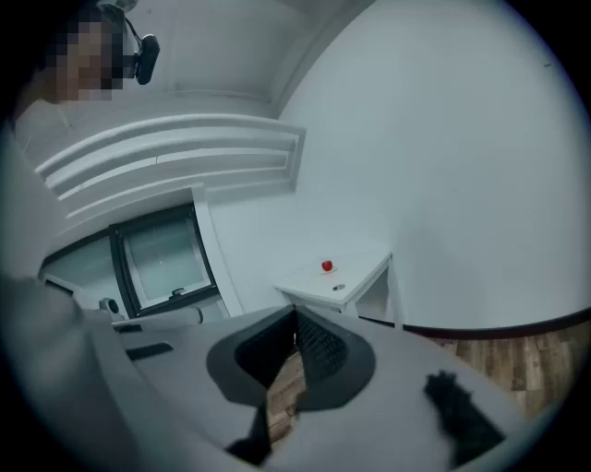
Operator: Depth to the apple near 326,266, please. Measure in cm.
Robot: That's 96.4 cm.
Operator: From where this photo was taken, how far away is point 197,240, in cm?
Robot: About 117.4 cm.
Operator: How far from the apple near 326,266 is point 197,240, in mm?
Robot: My estimate is 1200 mm.
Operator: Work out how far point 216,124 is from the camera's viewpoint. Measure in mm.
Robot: 772 mm.
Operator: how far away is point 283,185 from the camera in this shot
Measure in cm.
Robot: 153.1 cm, roughly.
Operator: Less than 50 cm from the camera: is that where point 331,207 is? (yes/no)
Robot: No.
